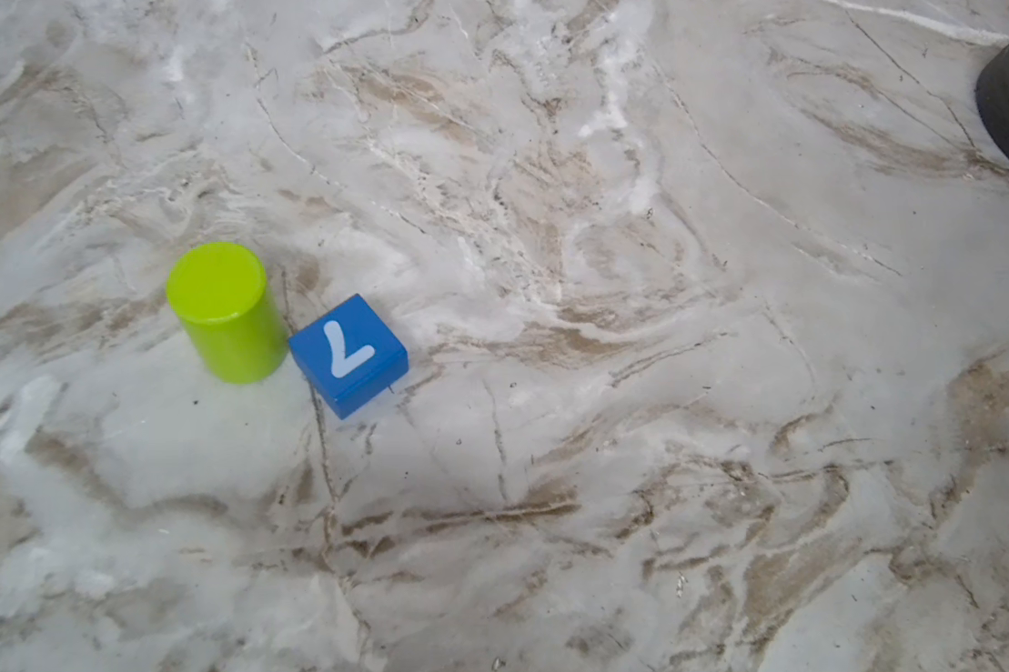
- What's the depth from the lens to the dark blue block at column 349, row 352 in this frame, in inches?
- Approximately 8.3 inches.
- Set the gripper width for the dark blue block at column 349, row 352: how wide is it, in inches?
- Probably around 1.2 inches.
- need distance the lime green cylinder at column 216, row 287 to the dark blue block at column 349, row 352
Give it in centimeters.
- About 4.5 centimeters.
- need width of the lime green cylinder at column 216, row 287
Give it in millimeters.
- Just about 27 millimeters.
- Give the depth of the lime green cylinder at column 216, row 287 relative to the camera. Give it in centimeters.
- Depth: 19.1 centimeters.
